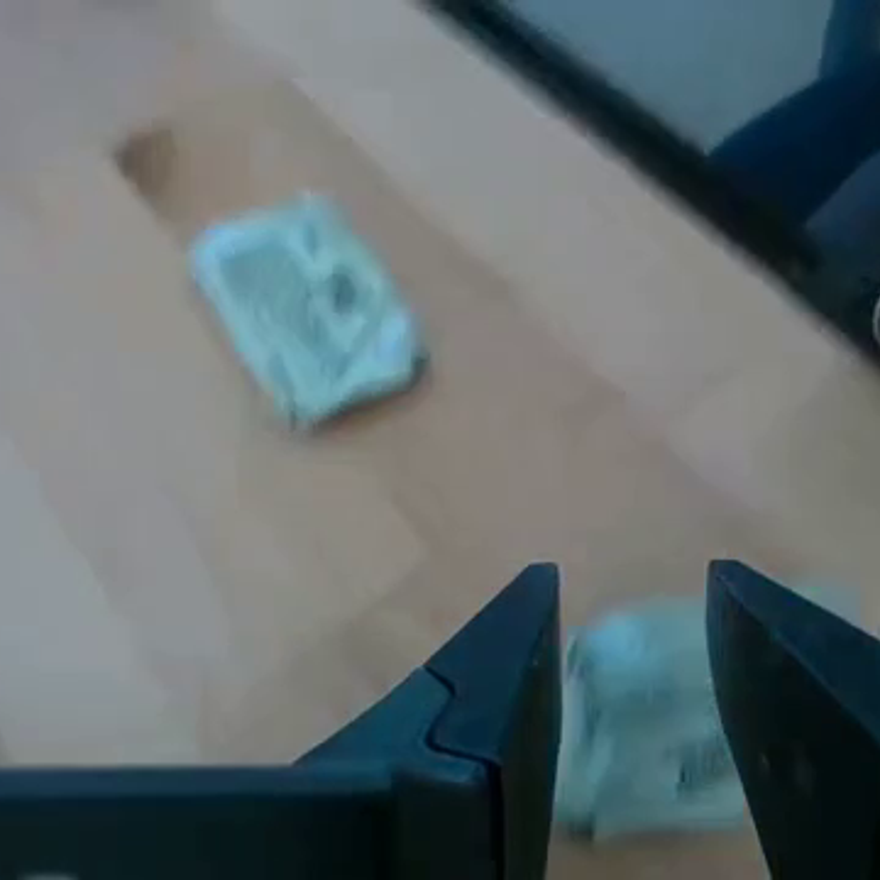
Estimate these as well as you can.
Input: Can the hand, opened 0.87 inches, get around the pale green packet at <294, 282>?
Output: No
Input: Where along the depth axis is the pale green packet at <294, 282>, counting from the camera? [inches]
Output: 7 inches
